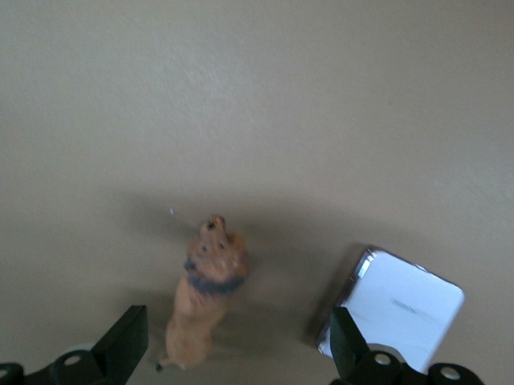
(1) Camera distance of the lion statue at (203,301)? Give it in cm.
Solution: 18.0
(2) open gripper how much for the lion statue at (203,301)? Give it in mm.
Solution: 34
